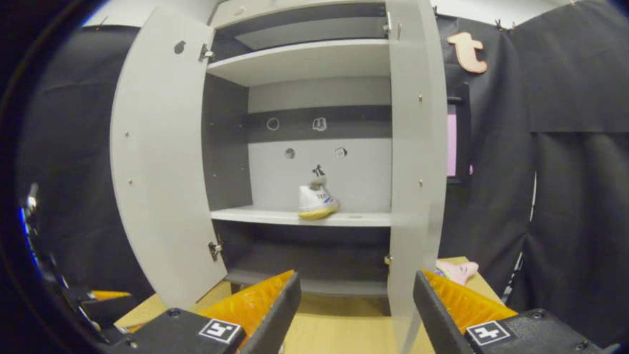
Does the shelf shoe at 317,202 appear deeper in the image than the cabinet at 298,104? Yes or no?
No
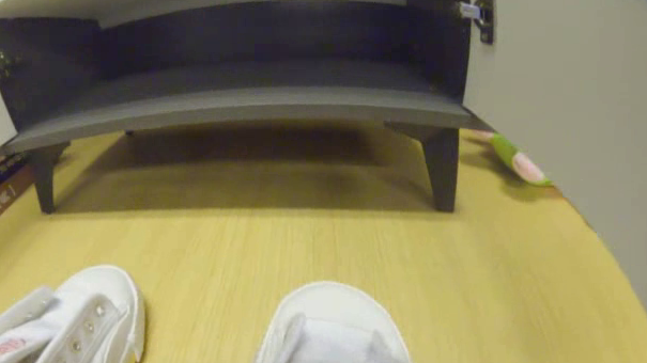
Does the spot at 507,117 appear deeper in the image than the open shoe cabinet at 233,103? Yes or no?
No
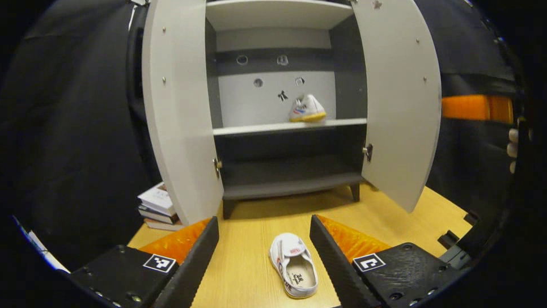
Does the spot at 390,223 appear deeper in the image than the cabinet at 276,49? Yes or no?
No
